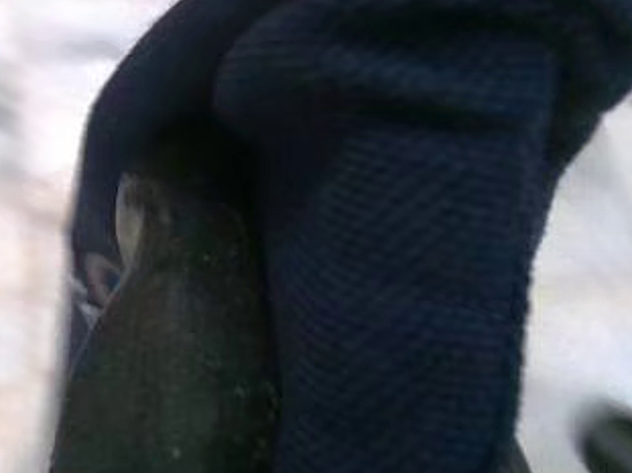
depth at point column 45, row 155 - 82.7 cm.
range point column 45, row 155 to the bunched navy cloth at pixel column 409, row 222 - 82.7 cm.
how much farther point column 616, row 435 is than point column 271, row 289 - 69.6 cm.
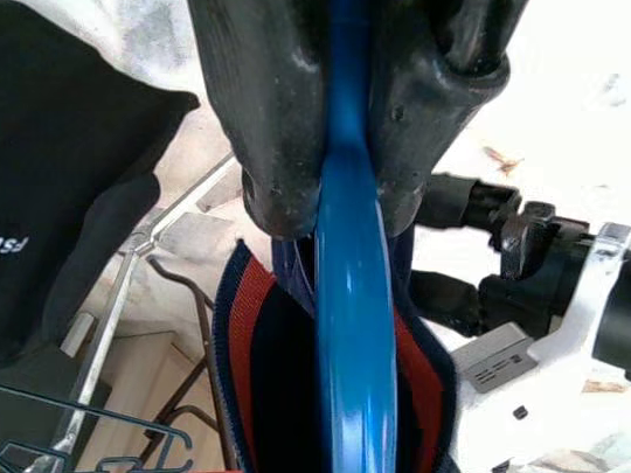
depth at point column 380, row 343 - 6.8 cm.
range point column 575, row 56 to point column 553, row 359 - 86.9 cm.
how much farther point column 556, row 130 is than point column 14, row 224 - 39.5 cm.
